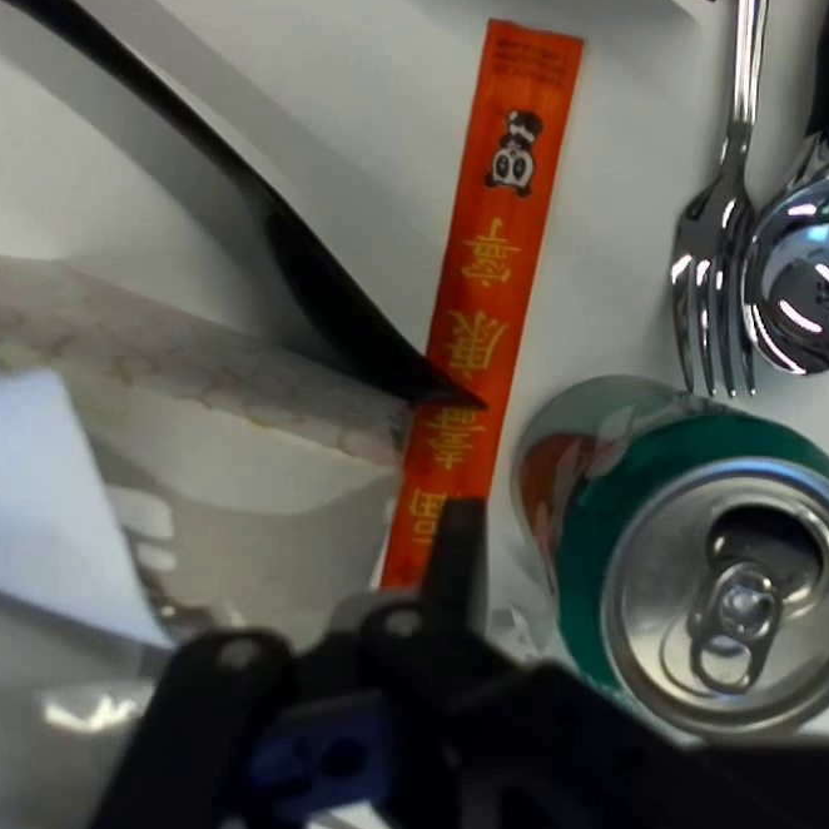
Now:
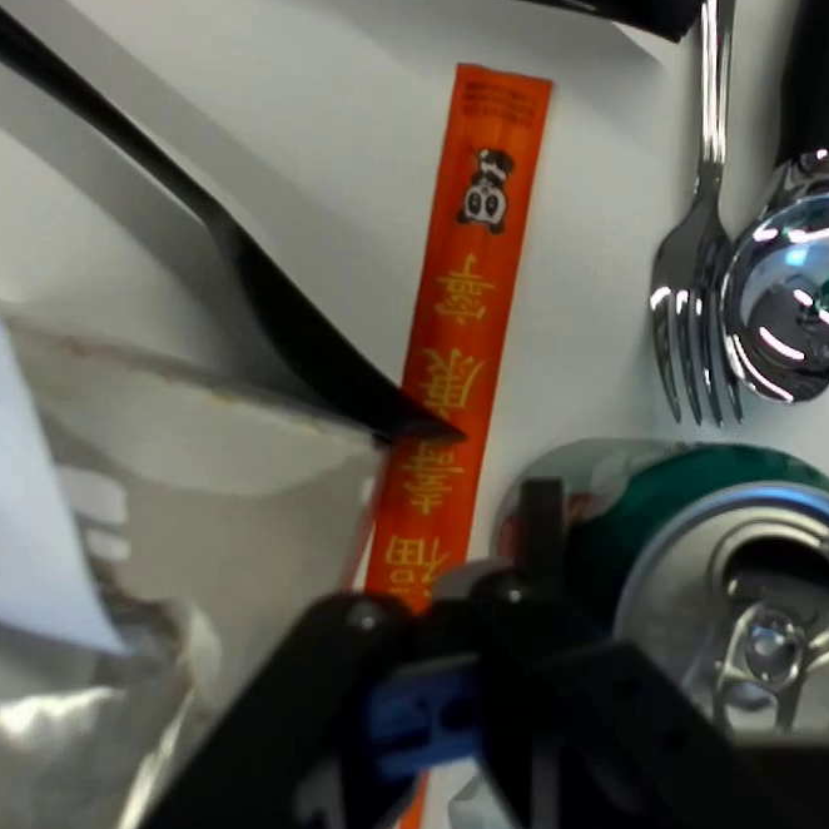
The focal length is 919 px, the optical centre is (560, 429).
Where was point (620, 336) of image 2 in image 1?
[644, 289]
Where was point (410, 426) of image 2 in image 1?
[433, 395]
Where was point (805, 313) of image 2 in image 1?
[825, 291]
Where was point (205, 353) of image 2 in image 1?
[241, 314]
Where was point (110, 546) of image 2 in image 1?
[158, 558]
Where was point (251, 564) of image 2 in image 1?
[284, 574]
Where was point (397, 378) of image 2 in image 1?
[423, 344]
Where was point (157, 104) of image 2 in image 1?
[191, 62]
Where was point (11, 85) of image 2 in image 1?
[50, 42]
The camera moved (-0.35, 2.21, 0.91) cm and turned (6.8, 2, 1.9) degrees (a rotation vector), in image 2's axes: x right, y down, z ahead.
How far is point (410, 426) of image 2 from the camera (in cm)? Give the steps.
In image 1: (433, 395)
Lens distortion: small
With the camera's turn undone = (433, 395) rotated by (-6.8, -2, -1.9) degrees = (400, 509)
Disparity in y = 509 - 426 = 83 px
Pixels from centre = 509 - 429 = 80 px
Depth = (focal length · move down - pixels from centre · move ahead) / disparity = (919 · 2.21 - 80 · 0.91) / 83 = (2030.99 - 72.8) / 83 = 1958.19 / 83 = 23.6 cm
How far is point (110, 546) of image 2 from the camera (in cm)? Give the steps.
In image 1: (158, 558)
Lens distortion: small
With the camera's turn undone = (158, 558) rotated by (-6.8, -2, -1.9) degrees = (115, 689)
Disparity in y = 689 - 546 = 143 px
Pixels from centre = 689 - 429 = 260 px
Depth = (focal length · move down - pixels from centre · move ahead) / disparity = (919 · 2.21 - 260 · 0.91) / 143 = (2030.99 - 236.6) / 143 = 1794.39 / 143 = 12.5 cm
